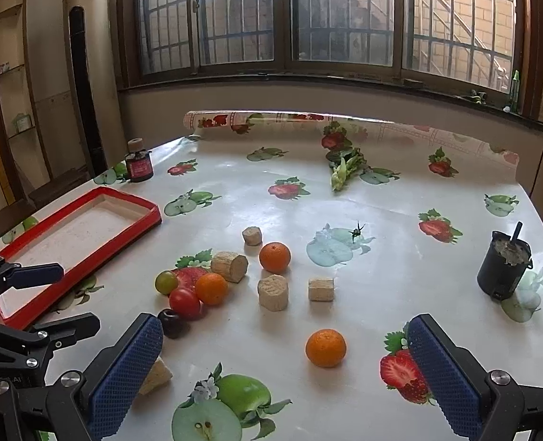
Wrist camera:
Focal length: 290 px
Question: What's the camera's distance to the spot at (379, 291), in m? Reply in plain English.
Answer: Seen from the camera, the spot at (379, 291) lies at a depth of 0.307 m.

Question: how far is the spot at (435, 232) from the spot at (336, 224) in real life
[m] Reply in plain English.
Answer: As the crow flies, the spot at (336, 224) to the spot at (435, 232) is 0.155 m.

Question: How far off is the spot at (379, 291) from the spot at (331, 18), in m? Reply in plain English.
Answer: The actual distance between the spot at (331, 18) and the spot at (379, 291) is close to 1.565 m.

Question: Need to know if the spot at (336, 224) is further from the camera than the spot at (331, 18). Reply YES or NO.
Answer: NO.

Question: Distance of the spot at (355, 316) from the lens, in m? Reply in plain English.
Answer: The camera is separated from the spot at (355, 316) by 0.280 m.

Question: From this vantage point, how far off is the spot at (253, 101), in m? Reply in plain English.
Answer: Measured from the camera, the spot at (253, 101) is 1.558 m away.

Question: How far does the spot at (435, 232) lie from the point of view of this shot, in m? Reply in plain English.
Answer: The camera is separated from the spot at (435, 232) by 0.392 m.

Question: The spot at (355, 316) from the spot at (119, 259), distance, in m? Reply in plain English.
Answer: As the crow flies, the spot at (355, 316) to the spot at (119, 259) is 0.317 m.

